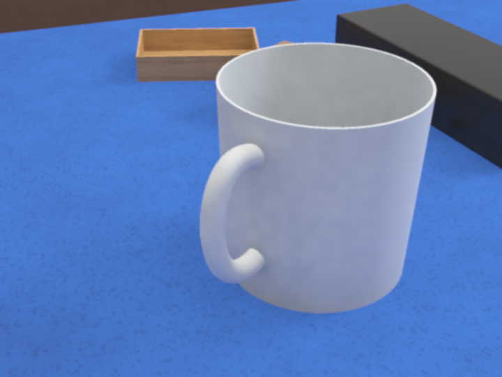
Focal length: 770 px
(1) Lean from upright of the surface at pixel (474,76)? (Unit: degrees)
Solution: 90
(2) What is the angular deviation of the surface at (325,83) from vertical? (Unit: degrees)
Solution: 2
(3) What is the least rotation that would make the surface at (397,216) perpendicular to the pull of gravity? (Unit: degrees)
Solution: 88
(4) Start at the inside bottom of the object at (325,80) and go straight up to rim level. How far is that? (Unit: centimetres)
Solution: 9.1
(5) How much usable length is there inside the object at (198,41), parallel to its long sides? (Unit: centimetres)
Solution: 8.7
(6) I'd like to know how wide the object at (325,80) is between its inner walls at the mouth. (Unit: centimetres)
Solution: 9.2
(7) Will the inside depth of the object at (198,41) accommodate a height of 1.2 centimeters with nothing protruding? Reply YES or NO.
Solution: YES.
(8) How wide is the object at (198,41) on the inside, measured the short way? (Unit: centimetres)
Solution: 5.7
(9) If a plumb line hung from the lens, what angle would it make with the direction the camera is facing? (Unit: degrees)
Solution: 59
